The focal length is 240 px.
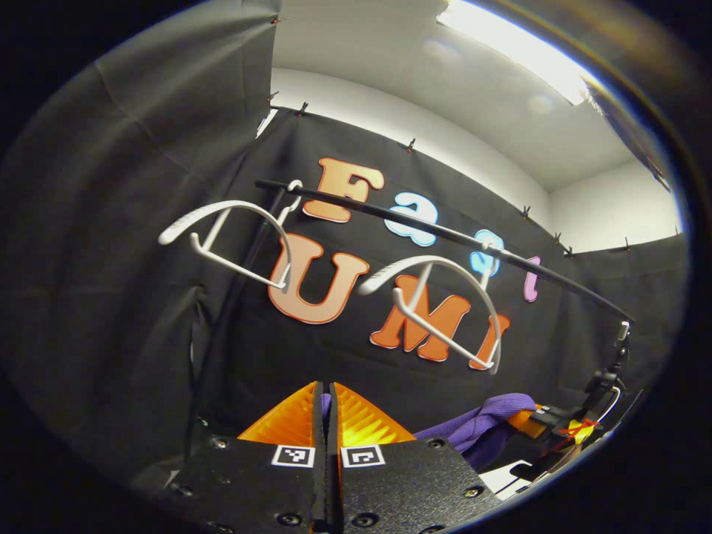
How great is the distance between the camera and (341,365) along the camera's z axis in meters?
0.77

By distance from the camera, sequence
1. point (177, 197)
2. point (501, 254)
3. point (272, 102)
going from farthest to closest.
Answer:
1. point (272, 102)
2. point (177, 197)
3. point (501, 254)

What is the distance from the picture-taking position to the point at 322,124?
896 mm

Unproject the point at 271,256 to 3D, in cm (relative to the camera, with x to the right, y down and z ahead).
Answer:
(-28.3, -4.2, 76.5)

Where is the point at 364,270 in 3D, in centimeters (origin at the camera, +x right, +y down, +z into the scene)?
(2.9, 1.3, 79.3)

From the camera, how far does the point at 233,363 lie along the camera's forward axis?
0.76 meters

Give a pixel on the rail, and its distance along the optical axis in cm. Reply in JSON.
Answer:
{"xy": [449, 236], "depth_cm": 33.0}

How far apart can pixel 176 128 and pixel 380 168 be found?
0.76m

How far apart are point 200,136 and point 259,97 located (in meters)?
0.42

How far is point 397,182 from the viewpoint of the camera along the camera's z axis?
0.90 meters

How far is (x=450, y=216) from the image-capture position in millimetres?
920

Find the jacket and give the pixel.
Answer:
(482, 430)

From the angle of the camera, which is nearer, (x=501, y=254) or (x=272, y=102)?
(x=501, y=254)

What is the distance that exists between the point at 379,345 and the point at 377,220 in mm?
503

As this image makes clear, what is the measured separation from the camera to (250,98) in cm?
59.1

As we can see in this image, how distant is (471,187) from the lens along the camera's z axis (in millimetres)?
993

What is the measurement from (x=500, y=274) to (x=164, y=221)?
4.211ft

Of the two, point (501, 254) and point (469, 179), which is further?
point (469, 179)

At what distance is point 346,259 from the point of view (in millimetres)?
787
